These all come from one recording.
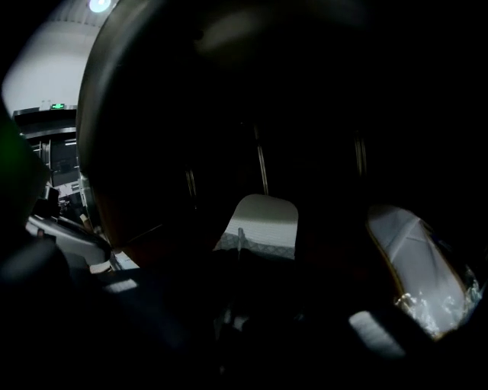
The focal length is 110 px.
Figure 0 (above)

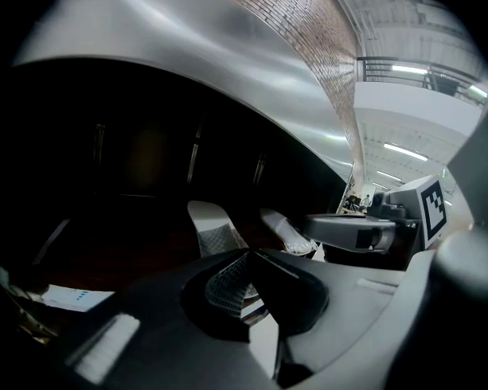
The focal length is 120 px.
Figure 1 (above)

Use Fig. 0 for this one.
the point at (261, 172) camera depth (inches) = 17
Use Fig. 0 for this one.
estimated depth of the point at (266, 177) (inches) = 16
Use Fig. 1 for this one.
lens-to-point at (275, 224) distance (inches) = 15
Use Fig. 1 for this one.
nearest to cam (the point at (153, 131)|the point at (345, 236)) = point at (345, 236)
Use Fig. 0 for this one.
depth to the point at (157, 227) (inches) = 14
